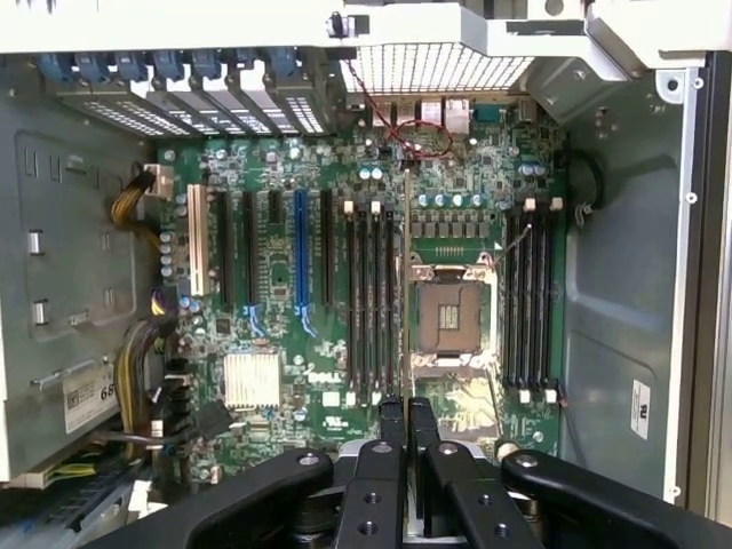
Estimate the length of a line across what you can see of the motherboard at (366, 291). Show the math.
True size ≈ 30.7 cm
Endpoints: (178, 309), (563, 274)
Size in the image = √((563 − 178)² + (309 − 274)²) = 387 px
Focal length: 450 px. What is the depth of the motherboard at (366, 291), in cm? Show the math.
Distance from the camera = focal length × true size ÷ size in the image = 450 × 30.7 ÷ 387 = 35.7 cm
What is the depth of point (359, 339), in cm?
36.0
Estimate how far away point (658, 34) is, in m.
0.20
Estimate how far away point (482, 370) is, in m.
0.35
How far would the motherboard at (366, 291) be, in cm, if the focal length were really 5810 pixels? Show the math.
Distance from the camera = focal length × true size ÷ size in the image = 5810 × 30.7 ÷ 387 = 460.9 cm
